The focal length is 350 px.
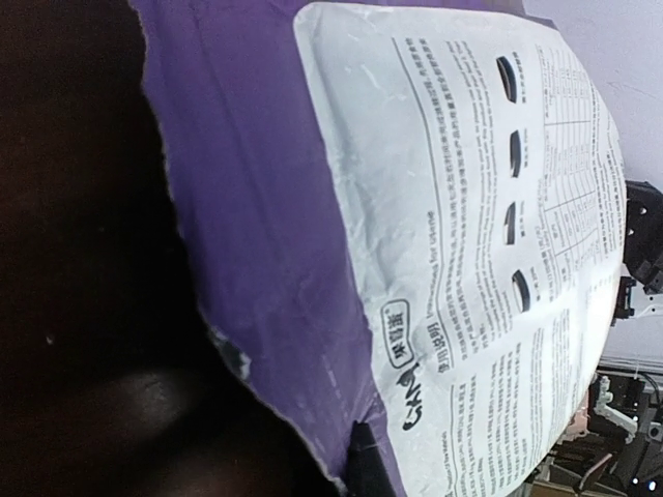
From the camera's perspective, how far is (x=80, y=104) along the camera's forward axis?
0.204ft

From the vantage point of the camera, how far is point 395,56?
8.2 cm

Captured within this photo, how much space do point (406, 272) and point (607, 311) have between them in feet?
0.541

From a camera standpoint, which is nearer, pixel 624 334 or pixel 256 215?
pixel 256 215

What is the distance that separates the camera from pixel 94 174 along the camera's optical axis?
67mm

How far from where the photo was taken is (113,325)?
71 millimetres

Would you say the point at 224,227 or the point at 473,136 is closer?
the point at 224,227

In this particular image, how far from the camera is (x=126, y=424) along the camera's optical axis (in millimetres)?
70

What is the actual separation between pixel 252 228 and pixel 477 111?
0.073m

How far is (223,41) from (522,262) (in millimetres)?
121

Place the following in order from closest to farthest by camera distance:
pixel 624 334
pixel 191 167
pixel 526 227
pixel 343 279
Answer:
pixel 191 167, pixel 343 279, pixel 526 227, pixel 624 334

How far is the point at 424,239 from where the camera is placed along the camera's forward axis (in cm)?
9.2

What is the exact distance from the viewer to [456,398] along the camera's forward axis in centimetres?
11.4

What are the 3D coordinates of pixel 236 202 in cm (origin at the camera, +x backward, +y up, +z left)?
(-6.7, 1.1, 2.1)

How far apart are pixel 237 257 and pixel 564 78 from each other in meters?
0.147

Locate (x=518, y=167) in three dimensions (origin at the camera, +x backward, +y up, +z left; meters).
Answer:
(-0.107, 0.032, -0.062)

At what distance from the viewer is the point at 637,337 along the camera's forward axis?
59.6 centimetres

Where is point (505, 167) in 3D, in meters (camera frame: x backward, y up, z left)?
(-0.103, 0.030, -0.054)

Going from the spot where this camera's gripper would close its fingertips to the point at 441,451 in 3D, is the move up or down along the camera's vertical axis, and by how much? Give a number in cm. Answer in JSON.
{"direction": "down", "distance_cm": 2.1}

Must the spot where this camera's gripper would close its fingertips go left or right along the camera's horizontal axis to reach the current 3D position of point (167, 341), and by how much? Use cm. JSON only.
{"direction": "left", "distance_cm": 4.5}

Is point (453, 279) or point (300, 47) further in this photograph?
point (453, 279)

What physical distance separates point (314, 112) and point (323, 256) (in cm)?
3.4

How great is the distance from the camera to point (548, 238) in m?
0.127

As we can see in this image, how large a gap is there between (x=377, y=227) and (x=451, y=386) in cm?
6.4

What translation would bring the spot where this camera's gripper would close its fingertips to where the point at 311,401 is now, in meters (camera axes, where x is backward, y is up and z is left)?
(0.015, 0.019, 0.008)

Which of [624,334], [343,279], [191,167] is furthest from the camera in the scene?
[624,334]

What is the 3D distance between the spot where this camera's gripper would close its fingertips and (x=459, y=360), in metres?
0.047
